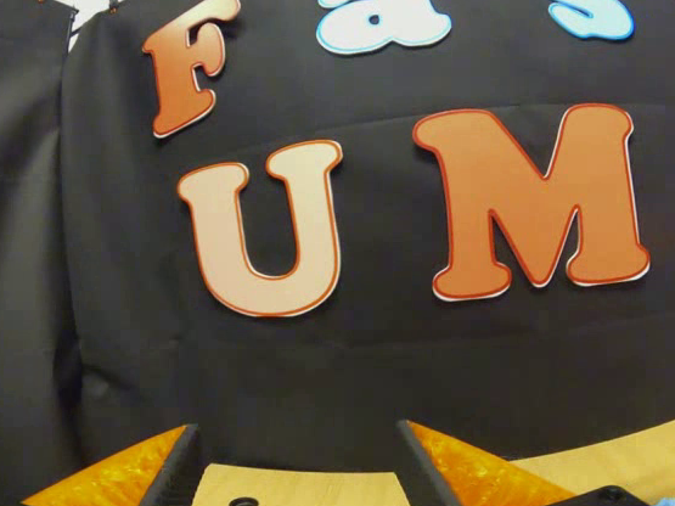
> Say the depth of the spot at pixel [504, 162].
55.9 centimeters
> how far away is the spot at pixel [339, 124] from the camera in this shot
61.7 centimeters
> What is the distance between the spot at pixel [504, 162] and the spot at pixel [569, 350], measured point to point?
36.8 centimeters
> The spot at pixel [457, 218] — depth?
58.2 centimeters
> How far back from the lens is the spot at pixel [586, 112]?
51.5 centimeters
